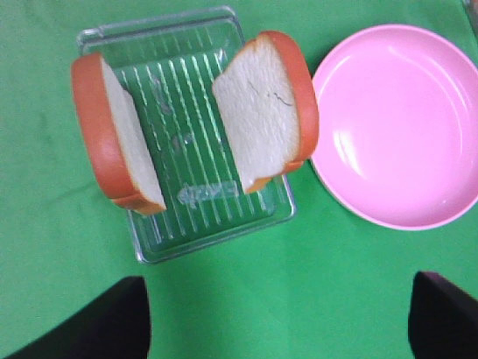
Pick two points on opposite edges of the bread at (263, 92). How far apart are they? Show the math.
Actual size ≈ 10.1 cm
Edge pixels: (248, 42), (288, 171)
Apparent size = sqrt((288 - 248)^2 + (171 - 42)^2) = 135 px
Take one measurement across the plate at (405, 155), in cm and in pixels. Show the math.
Actual size ≈ 20.3 cm
Edge pixels: (403, 228), (408, 25)
Apparent size = sqrt((408 - 403)^2 + (228 - 25)^2) = 203 px
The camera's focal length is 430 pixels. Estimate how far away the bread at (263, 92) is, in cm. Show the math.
Distance = focal length * actual size / apparent size = 430 * 10.1 / 135 = 32.2 cm
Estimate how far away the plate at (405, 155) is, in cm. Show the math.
Distance = focal length * actual size / apparent size = 430 * 20.3 / 203 = 43.0 cm
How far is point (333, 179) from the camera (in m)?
0.411
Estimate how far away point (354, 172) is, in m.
0.431
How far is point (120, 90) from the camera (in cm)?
32.5
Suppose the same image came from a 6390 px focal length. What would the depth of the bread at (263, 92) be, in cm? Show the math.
Distance = focal length * actual size / apparent size = 6390 * 10.1 / 135 = 478.1 cm
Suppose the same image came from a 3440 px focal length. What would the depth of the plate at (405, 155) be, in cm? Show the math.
Distance = focal length * actual size / apparent size = 3440 * 20.3 / 203 = 344.0 cm
